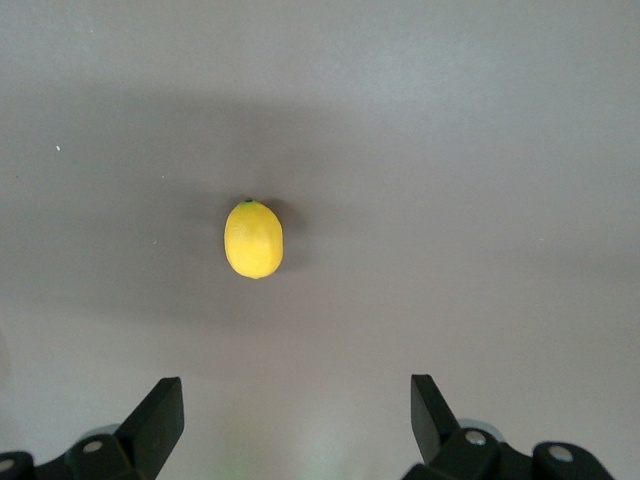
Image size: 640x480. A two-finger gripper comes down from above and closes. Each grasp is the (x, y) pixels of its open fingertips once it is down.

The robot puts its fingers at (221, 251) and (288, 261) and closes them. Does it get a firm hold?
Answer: Yes

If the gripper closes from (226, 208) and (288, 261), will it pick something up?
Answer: Yes

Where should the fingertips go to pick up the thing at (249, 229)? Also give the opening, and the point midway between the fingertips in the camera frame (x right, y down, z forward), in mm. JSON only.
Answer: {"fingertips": [[219, 236], [292, 240]], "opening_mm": 82, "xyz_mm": [-74, -4, 434]}

